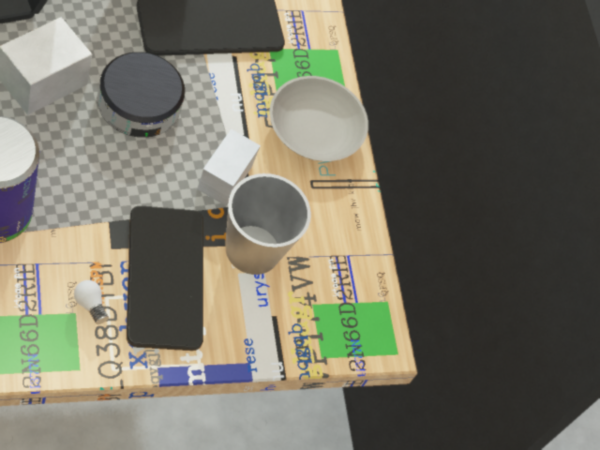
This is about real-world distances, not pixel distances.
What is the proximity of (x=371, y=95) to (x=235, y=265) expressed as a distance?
0.791m

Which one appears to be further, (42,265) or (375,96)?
(375,96)

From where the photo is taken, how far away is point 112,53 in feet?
4.445

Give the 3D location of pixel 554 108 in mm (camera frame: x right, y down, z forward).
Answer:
(274, -126, 1419)

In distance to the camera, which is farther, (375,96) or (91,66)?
(375,96)

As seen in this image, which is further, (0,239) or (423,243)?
(423,243)

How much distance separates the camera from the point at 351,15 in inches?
82.16

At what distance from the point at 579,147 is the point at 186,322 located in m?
0.456

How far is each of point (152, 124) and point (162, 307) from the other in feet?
0.623

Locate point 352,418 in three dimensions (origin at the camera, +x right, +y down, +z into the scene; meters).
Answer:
(0.084, 0.312, 2.122)

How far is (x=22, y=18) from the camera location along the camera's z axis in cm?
134.5

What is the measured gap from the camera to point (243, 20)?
4.612 ft

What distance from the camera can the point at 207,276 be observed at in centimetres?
125.5

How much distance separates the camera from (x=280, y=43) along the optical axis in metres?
1.402

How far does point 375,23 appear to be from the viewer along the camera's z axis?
1975mm

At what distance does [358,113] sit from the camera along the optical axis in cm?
137.0

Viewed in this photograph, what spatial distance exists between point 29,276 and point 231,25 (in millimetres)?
364
